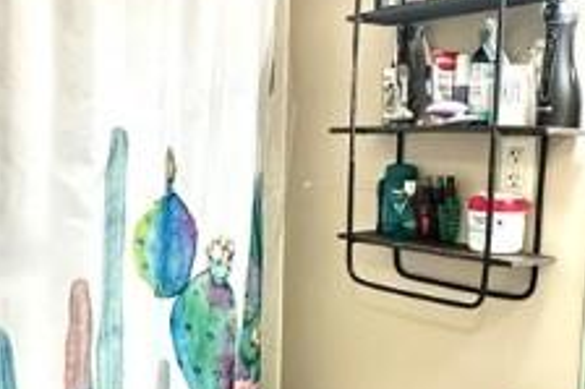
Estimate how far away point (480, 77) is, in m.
1.35
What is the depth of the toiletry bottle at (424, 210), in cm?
150.1
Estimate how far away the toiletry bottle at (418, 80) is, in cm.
149.4
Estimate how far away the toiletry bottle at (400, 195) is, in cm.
153.4
